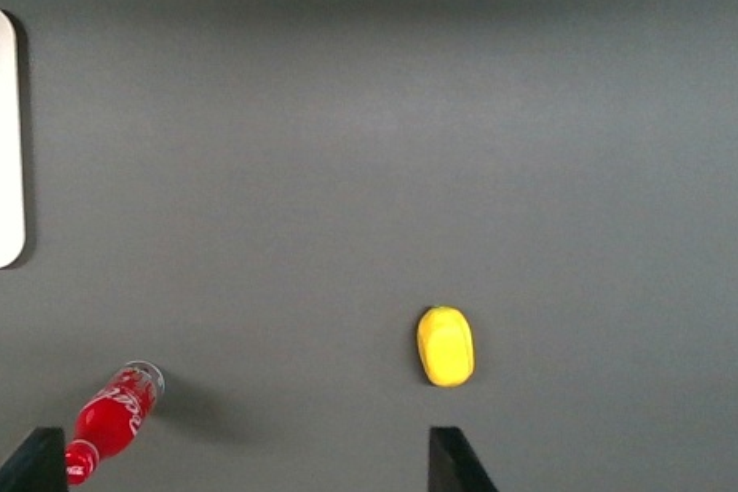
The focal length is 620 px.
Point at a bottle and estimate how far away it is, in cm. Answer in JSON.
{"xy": [109, 419], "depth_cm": 52.4}
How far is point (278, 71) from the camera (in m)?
0.614
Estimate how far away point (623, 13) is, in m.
0.598
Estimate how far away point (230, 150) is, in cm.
62.3
